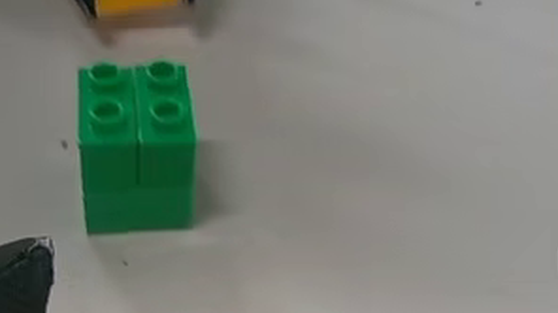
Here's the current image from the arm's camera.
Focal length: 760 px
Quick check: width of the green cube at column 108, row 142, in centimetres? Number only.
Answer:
1.5
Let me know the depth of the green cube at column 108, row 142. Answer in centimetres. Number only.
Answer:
19.2
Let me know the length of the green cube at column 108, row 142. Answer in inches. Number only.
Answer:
1.4
